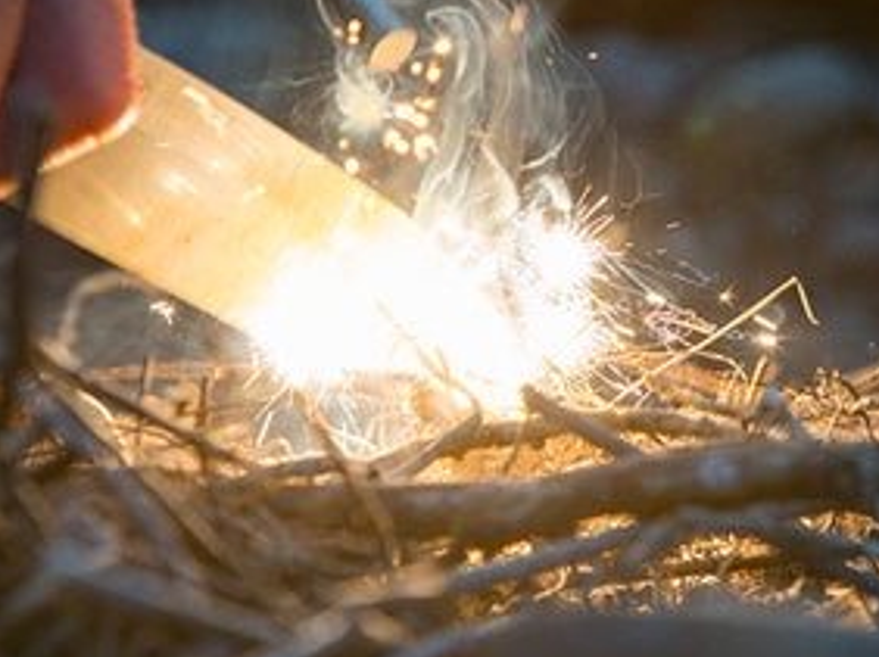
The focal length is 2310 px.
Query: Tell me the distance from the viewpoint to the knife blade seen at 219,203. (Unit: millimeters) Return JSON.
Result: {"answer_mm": 395}
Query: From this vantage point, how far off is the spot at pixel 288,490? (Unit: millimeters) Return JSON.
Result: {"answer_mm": 307}
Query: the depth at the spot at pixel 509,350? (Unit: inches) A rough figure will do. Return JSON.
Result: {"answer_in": 16}
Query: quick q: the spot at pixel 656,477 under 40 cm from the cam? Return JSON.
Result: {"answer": true}
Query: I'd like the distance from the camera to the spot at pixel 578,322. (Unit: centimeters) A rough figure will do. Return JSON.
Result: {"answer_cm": 41}
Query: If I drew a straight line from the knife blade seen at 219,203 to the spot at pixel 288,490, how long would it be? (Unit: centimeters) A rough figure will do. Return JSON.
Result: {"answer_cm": 10}
